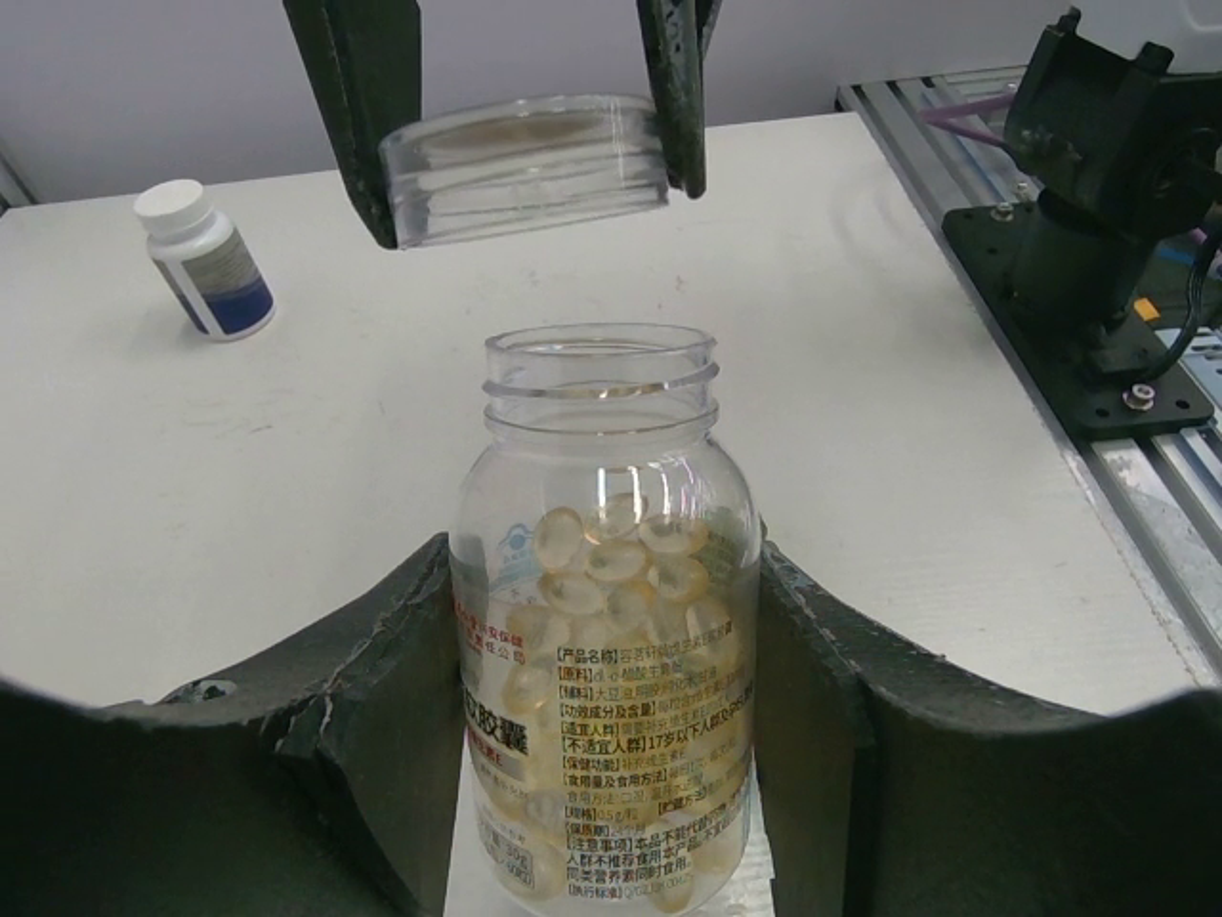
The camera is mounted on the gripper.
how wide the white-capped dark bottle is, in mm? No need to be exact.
50 mm

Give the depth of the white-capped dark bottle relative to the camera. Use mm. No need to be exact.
425 mm

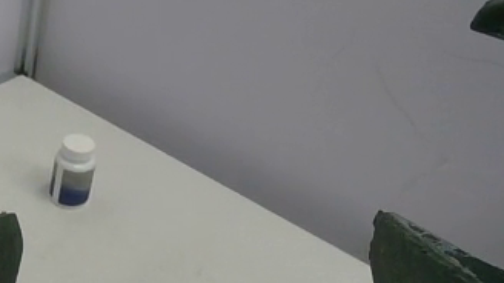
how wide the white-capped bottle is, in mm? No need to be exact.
48 mm

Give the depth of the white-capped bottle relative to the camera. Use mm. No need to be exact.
727 mm

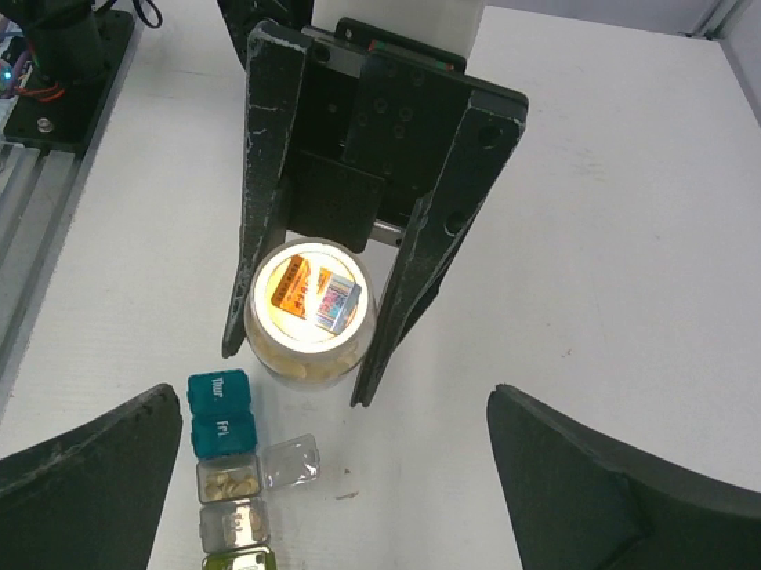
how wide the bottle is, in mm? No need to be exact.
41 mm

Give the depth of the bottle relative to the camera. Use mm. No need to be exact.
169 mm

